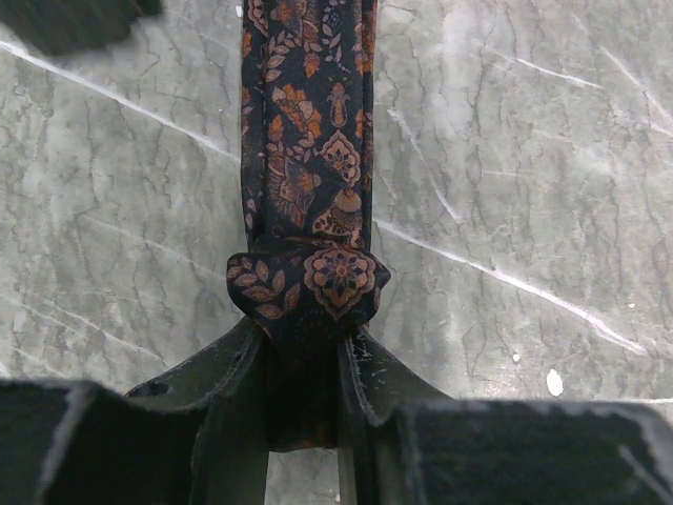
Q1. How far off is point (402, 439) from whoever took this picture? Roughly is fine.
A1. approximately 3 centimetres

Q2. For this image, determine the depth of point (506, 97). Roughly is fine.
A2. approximately 16 centimetres

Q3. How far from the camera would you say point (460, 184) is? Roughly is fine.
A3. approximately 16 centimetres

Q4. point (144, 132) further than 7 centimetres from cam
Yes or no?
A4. yes

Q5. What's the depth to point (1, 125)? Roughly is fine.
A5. approximately 16 centimetres

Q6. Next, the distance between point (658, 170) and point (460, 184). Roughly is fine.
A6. approximately 7 centimetres

